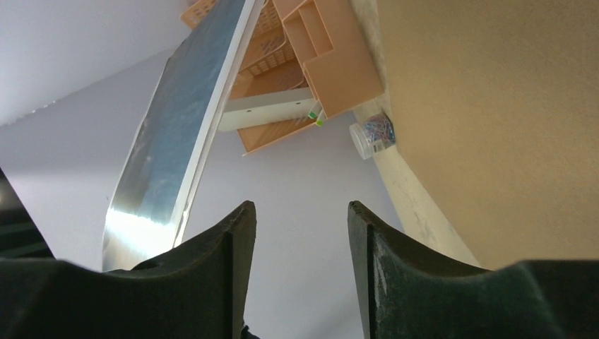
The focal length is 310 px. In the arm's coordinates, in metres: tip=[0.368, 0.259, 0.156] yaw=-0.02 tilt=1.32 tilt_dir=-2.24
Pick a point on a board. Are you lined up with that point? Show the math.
Board: pixel (508, 127)
Spot straight below the gripper: (572, 95)
Offset right in the picture ≈ 0.018 m, after correcting for the viewing angle (in raw pixels, the point is left of the landing spot)
Offset up in the picture ≈ -0.050 m
Picture right, in the arm's axes = (cos(yaw), sin(yaw)) = (cos(-0.02), sin(-0.02)) = (1.000, -0.020)
Picture up, in the arm's axes = (-sin(yaw), cos(yaw)) = (0.020, 1.000)
Move = offset right · picture right + offset up · picture up = 0.018 · (1.000, -0.020) + (-0.050) · (0.020, 1.000) = (0.017, -0.050) m
Target = tip + move = (0.368, 0.259) + (0.017, -0.050) = (0.385, 0.209) m
Distance to move = √(0.017² + (-0.050)²) = 0.053 m
Lined up (within 0.02 m)? 0.053 ≥ 0.02, so no
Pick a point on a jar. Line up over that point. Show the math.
Jar: pixel (374, 134)
Spot straight below the gripper: (572, 95)
Offset right in the picture ≈ 0.031 m, after correcting for the viewing angle (in raw pixels, the point is left of the landing spot)
Offset up in the picture ≈ -0.320 m
Picture right, in the arm's axes = (cos(yaw), sin(yaw)) = (cos(-0.02), sin(-0.02)) = (1.000, -0.020)
Picture up, in the arm's axes = (-sin(yaw), cos(yaw)) = (0.020, 1.000)
Move = offset right · picture right + offset up · picture up = 0.031 · (1.000, -0.020) + (-0.320) · (0.020, 1.000) = (0.025, -0.321) m
Target = tip + move = (0.368, 0.259) + (0.025, -0.321) = (0.393, -0.062) m
Distance to move = √(0.025² + (-0.321)²) = 0.322 m
Lined up before moving (within 0.02 m)? 0.322 ≥ 0.02, so no
